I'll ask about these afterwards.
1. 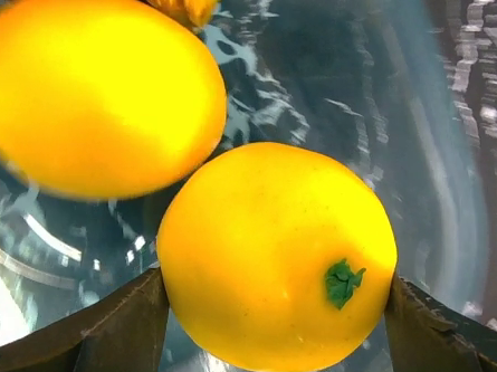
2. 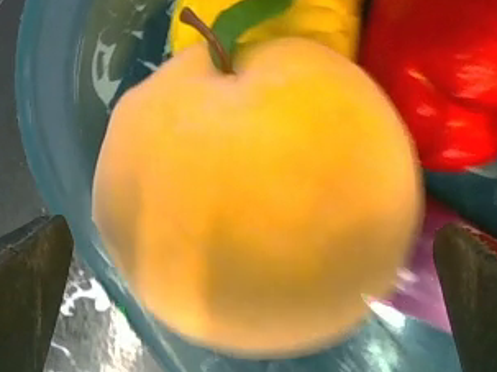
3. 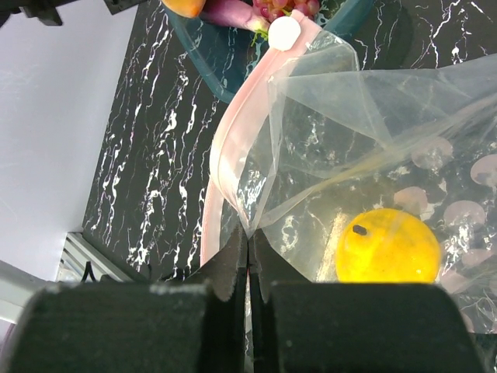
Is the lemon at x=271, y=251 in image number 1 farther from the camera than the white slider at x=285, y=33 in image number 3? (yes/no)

No

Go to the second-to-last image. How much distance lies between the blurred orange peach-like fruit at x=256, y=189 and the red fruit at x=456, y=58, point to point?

About 0.077 meters

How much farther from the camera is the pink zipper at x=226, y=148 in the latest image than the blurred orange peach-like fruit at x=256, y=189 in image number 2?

0.021 meters

